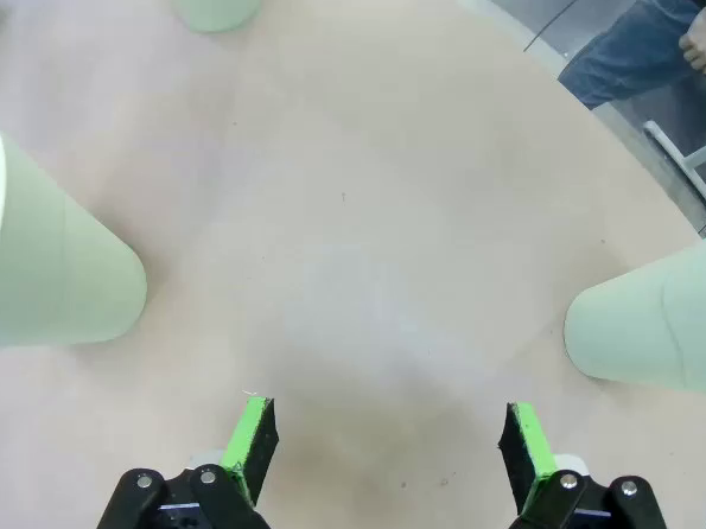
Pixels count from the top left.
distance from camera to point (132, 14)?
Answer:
11.5 in
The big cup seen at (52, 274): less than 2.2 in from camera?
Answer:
no
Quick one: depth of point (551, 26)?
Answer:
58.3 in
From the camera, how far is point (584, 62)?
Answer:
33.3 in
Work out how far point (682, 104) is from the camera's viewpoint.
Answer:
59.4 in
